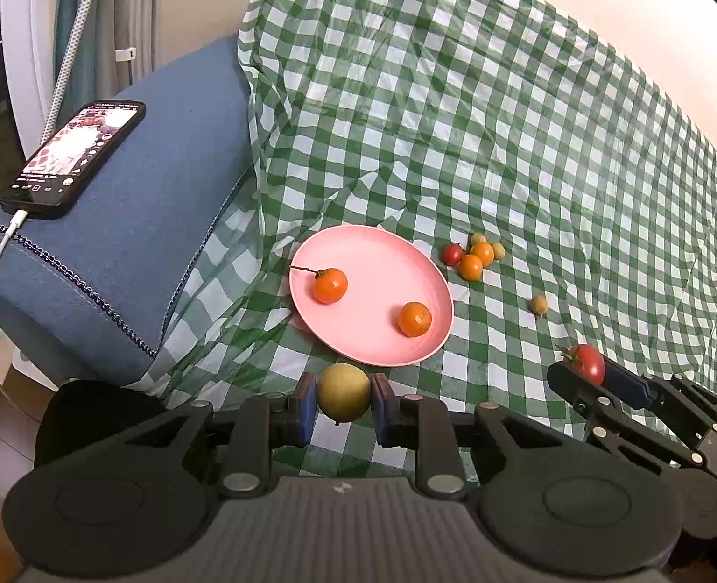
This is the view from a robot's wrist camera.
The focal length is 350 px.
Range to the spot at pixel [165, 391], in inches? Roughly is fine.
10 in
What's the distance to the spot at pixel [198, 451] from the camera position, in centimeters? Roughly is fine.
7 cm
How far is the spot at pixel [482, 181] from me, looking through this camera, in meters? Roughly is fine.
0.61 m
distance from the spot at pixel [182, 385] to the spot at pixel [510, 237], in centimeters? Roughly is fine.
55 cm
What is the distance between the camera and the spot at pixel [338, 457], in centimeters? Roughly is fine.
30 cm
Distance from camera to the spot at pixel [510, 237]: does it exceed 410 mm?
Yes
